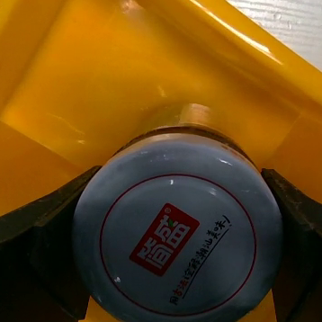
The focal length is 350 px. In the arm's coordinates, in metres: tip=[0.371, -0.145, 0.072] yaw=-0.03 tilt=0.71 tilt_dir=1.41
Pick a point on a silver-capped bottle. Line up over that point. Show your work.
Silver-capped bottle: at (178, 245)
Spot straight below the gripper: (183, 176)
Error right in the picture ≈ -0.005 m
Error up in the picture ≈ -0.004 m
Picture right, in the arm's axes = (cos(yaw), sin(yaw)) = (cos(-0.03), sin(-0.03)) = (1.000, -0.030)
Picture up, in the arm's axes = (-sin(yaw), cos(yaw)) = (0.030, 1.000)
Move = error right × picture right + error up × picture up = -0.005 × (1.000, -0.030) + (-0.004) × (0.030, 1.000) = (-0.005, -0.004) m
Goal = tip + move = (0.371, -0.145) + (-0.005, -0.004) = (0.366, -0.149) m
Length of the move = √((-0.005)² + (-0.004)²) = 0.006 m
Lined up to begin with (within 0.02 m)? 0.006 < 0.02, so yes
